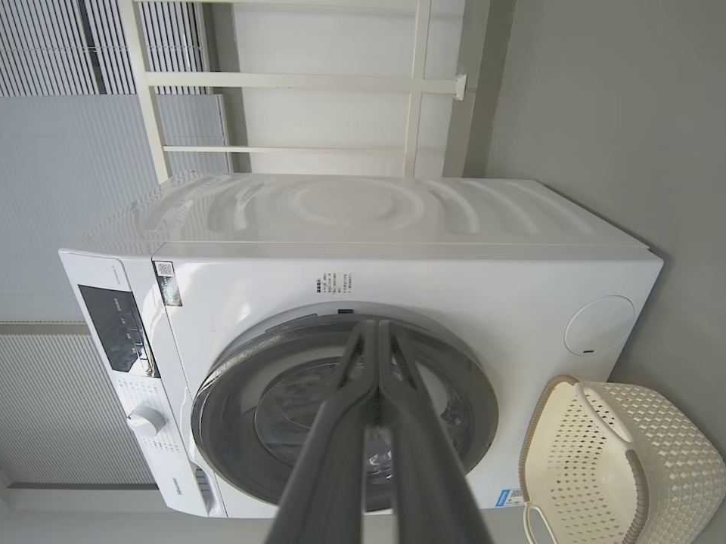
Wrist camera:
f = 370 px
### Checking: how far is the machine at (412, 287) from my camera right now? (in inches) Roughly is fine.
I'd estimate 19 inches.

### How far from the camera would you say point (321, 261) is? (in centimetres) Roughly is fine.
The camera is 46 centimetres from point (321, 261).

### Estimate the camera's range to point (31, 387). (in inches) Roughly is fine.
69 inches from the camera.

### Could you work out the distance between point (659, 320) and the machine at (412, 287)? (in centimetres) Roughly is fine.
Around 36 centimetres, point to point.

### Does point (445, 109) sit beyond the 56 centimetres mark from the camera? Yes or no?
yes

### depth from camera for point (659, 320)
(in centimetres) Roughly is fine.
52 centimetres or so.

